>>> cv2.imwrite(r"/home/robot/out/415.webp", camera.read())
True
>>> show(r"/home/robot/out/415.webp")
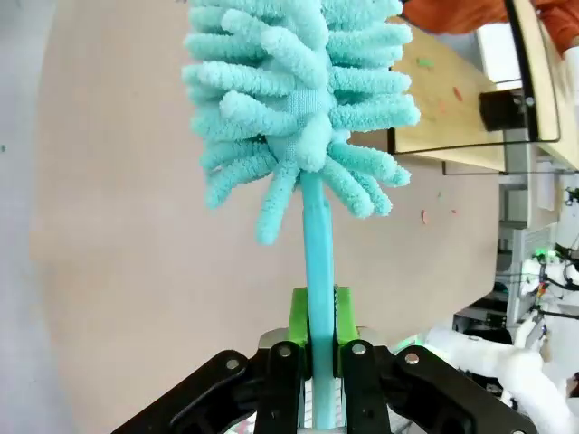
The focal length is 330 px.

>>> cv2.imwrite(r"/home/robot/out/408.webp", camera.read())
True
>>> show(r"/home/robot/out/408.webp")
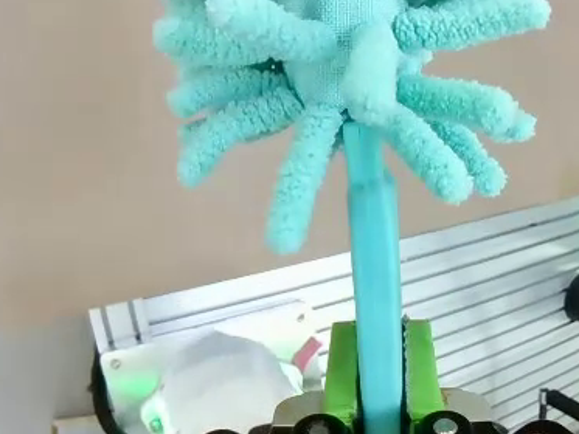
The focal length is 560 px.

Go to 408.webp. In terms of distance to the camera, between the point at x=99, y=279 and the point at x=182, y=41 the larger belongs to the point at x=99, y=279.
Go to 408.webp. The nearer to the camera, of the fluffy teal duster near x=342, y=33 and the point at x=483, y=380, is the fluffy teal duster near x=342, y=33.
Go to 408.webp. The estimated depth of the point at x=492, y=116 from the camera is 11.8 centimetres.
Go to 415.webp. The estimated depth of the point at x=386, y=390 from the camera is 10.1 centimetres.
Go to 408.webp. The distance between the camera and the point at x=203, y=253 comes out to 44.7 centimetres.
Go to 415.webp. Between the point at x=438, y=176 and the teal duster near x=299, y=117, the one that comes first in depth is the teal duster near x=299, y=117.
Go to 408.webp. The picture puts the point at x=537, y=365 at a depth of 80.8 centimetres.
